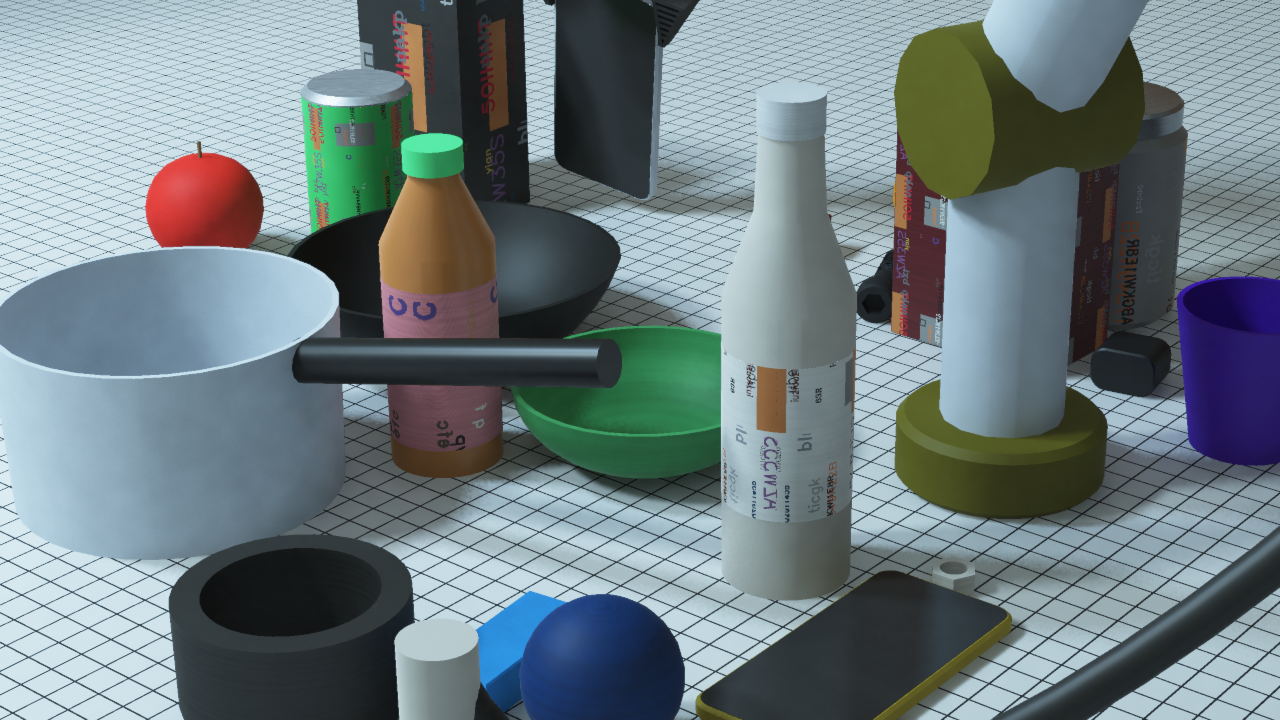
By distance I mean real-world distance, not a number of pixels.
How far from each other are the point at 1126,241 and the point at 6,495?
62.3 cm

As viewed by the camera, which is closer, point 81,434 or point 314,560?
point 314,560

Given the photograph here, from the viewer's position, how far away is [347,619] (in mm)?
1031

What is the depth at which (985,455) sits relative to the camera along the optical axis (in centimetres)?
112.9

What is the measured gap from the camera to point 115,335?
1.232 metres

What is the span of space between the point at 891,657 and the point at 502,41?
0.628 metres

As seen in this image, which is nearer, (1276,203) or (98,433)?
(98,433)

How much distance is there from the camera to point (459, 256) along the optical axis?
1146 mm

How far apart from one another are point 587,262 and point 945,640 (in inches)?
16.41

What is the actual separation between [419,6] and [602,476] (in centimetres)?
42.4

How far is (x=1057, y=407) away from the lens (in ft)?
3.773

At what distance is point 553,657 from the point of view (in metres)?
0.923

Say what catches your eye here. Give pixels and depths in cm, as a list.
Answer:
- bowl (640, 402): 125.3 cm
- bottle (440, 302): 115.2 cm

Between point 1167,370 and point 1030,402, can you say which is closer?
point 1030,402

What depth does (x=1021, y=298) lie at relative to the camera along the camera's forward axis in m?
1.114

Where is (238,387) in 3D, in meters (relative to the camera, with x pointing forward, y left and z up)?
(1.092, 0.186, -0.013)

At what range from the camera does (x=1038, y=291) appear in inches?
43.89

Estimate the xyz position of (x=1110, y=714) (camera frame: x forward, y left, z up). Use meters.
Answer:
(0.979, -0.196, -0.147)
